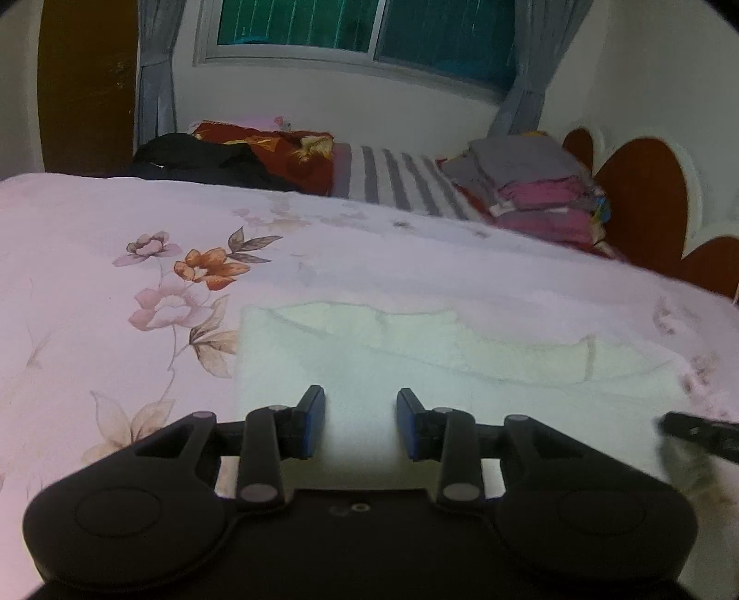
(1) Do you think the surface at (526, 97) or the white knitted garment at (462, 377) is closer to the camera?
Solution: white knitted garment at (462, 377)
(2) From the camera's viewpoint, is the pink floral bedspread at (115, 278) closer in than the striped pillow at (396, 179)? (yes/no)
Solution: yes
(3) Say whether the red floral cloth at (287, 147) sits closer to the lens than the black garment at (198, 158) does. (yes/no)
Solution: no
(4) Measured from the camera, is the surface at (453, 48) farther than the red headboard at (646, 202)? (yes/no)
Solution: yes
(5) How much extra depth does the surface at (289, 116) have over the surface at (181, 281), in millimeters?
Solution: 1242
